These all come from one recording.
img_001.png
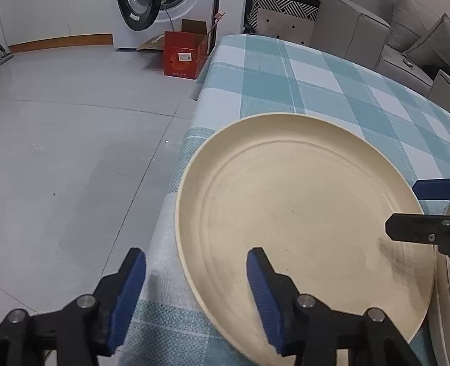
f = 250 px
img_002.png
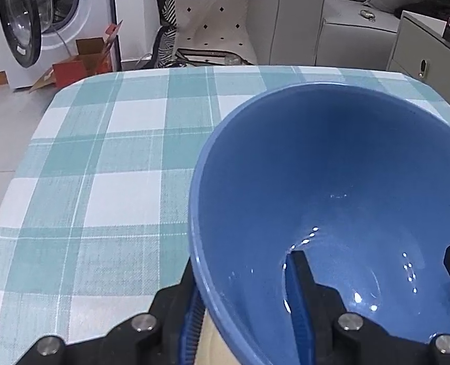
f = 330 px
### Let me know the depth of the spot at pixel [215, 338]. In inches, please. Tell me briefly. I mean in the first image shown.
Around 4.5 in.

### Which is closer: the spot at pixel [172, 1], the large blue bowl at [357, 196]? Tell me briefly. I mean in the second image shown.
The large blue bowl at [357, 196] is nearer the lens.

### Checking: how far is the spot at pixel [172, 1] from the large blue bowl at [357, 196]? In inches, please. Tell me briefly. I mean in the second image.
Around 72.8 in.

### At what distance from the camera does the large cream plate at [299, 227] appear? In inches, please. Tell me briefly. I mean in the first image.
It's 6.3 in away.

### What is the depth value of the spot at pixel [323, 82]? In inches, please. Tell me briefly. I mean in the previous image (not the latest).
Estimated at 12.6 in.

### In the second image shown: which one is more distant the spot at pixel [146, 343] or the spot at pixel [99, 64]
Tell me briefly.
I think the spot at pixel [99, 64].

